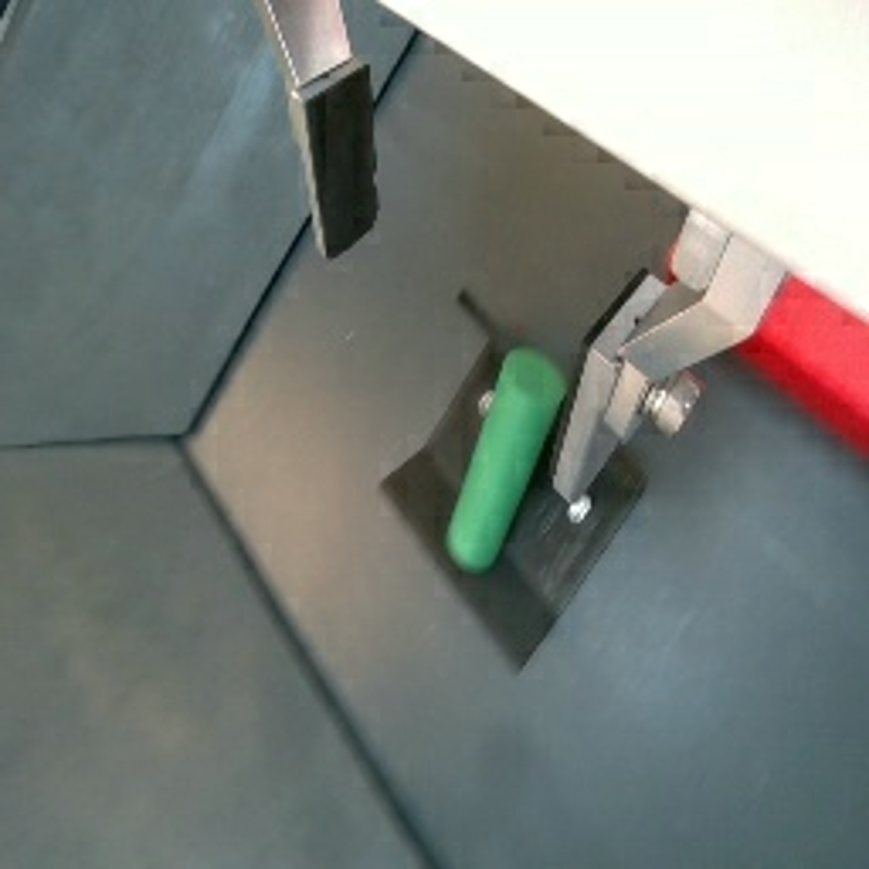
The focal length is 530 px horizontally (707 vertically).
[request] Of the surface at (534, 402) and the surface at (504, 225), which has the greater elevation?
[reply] The surface at (534, 402).
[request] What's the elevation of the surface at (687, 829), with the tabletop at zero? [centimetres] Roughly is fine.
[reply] Around 0 centimeters.
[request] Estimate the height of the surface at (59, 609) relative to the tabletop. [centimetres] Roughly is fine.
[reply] Around 9 centimeters.
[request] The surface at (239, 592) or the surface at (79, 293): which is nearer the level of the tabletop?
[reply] The surface at (239, 592).
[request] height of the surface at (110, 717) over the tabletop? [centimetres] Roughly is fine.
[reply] Around 9 centimeters.
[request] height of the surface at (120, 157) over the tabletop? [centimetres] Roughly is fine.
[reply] Around 9 centimeters.
